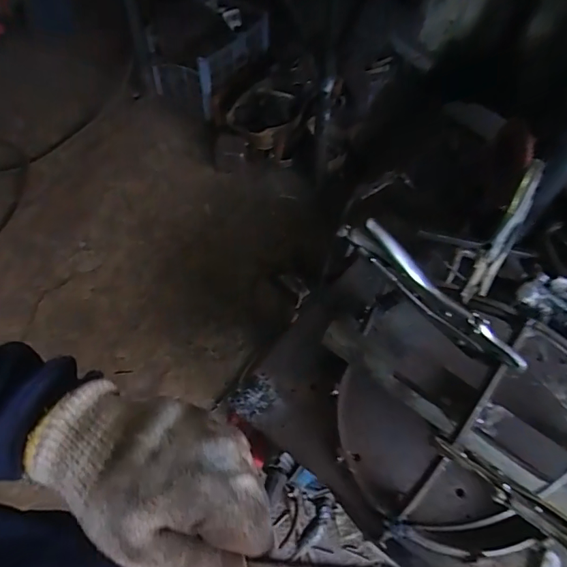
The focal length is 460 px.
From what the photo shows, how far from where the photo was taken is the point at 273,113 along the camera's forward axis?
1.750 meters

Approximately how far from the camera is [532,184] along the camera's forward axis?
45.4cm

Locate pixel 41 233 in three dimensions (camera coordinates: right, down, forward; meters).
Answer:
(-0.847, -0.176, 1.611)

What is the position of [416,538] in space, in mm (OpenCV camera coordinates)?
(113, 219, 393)

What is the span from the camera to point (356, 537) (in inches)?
45.28

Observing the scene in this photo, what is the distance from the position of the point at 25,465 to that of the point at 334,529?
108.5 centimetres

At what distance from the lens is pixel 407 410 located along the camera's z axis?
1.464ft

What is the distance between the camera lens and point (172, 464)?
25.1 centimetres

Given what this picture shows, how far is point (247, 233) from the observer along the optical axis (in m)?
1.640

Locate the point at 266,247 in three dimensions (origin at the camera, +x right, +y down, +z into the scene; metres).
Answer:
(-0.061, -0.125, 1.607)

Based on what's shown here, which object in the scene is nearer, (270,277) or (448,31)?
(270,277)

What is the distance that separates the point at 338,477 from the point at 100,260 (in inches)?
52.60

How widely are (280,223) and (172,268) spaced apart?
41.7 centimetres

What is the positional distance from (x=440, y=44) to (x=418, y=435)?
2327 mm

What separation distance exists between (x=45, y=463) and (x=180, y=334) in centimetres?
118.3

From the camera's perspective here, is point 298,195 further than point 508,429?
Yes

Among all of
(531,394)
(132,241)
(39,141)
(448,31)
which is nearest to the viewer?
(531,394)

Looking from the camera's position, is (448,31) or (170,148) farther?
(448,31)

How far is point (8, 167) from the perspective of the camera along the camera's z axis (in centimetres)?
173.3

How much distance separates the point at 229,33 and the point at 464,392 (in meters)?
2.160

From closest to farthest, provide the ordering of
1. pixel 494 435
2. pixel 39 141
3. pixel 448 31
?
1. pixel 494 435
2. pixel 39 141
3. pixel 448 31

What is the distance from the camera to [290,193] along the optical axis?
171.4 centimetres

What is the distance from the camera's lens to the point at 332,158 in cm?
176.4
